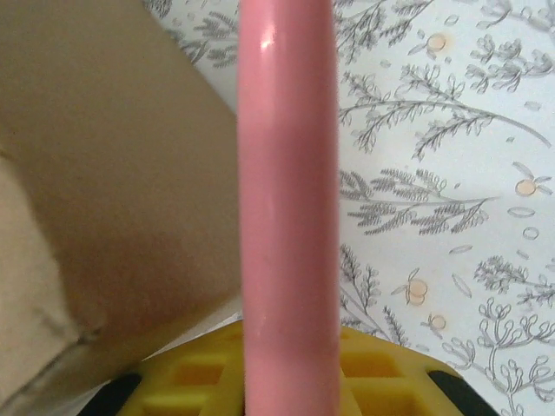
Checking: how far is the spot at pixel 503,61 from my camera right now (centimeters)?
approx. 17.3cm

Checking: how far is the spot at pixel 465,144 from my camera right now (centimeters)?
approx. 17.7cm

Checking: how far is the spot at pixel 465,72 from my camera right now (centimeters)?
approx. 17.8cm

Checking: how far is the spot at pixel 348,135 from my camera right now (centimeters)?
approx. 19.3cm

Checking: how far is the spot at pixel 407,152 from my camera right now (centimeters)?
approx. 18.4cm

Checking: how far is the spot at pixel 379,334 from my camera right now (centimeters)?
approx. 18.4cm

